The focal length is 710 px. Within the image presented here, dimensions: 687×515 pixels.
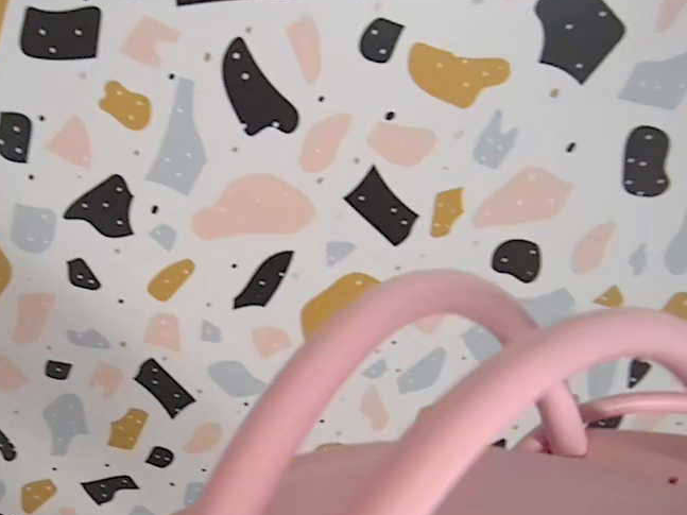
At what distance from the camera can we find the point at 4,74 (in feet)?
1.290

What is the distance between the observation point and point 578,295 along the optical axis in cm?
57.0

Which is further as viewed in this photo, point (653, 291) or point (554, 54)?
point (653, 291)

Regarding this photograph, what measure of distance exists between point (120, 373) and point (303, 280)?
5.56 inches

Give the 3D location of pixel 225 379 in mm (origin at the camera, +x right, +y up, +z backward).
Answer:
(-84, -81, -528)

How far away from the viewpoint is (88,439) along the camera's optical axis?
0.518 meters

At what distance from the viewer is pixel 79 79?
1.336 feet

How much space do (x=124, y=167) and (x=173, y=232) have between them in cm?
5.1

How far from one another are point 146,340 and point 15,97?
176 millimetres

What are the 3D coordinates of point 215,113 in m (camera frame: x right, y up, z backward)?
(-0.076, 0.078, -0.440)

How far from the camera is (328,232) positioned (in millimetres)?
496

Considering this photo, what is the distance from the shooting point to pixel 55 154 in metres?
0.420

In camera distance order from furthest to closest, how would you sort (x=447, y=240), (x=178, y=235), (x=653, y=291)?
1. (x=653, y=291)
2. (x=447, y=240)
3. (x=178, y=235)

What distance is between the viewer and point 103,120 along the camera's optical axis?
42.1cm

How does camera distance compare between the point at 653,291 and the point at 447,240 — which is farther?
the point at 653,291

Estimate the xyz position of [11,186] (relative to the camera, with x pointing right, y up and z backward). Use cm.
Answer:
(-19.8, 4.6, -41.9)

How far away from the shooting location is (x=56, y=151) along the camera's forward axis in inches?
16.50

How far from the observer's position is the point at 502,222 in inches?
20.80

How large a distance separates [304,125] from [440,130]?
0.264 feet

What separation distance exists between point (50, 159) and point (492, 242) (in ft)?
0.944

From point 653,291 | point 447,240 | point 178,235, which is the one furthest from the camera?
point 653,291

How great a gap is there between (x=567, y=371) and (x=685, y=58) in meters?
0.463
